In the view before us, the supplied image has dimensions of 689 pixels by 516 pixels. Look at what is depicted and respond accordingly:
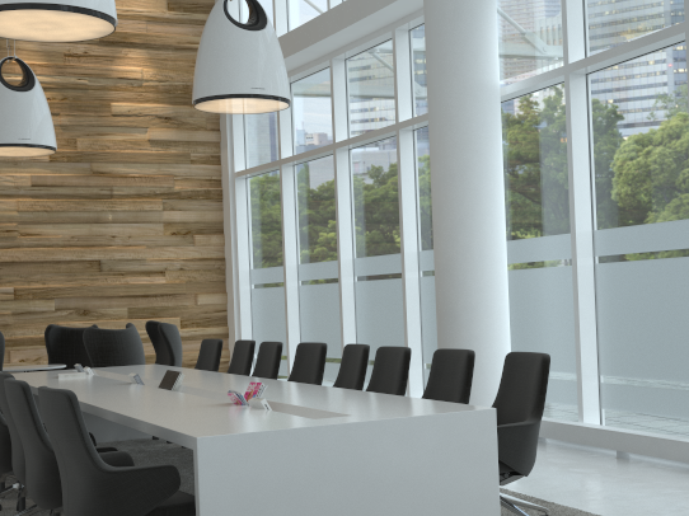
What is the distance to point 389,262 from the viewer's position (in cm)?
1286

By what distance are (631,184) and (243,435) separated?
495 cm

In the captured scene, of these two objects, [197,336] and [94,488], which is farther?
[197,336]

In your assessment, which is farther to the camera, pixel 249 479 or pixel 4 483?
pixel 4 483

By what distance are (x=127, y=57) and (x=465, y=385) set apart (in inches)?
430

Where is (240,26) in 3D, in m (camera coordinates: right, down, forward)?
(-0.90, -2.03, 10.06)

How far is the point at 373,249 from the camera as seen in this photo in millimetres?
13222

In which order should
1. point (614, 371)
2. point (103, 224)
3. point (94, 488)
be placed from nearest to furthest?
point (94, 488) → point (614, 371) → point (103, 224)

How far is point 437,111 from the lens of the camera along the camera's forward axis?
994cm

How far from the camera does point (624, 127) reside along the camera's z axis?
893 centimetres

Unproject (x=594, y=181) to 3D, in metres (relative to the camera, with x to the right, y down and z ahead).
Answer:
(2.09, -0.65, 9.33)

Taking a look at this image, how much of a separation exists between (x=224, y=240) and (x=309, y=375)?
25.9 ft

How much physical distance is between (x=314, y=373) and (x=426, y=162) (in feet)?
12.7

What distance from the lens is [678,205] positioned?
8316 millimetres

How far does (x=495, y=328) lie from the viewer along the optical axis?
979 cm

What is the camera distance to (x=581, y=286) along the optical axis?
9.30 m

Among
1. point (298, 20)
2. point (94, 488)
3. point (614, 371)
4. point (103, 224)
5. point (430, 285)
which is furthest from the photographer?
point (103, 224)

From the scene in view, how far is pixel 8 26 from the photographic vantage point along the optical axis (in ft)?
23.8

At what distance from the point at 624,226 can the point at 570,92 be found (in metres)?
1.26

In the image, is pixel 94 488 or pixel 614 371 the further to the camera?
pixel 614 371

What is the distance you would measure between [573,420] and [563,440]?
22.0 inches

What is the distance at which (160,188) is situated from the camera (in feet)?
53.6

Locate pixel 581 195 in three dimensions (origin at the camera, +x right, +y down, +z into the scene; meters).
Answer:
(1.99, -0.53, 9.35)
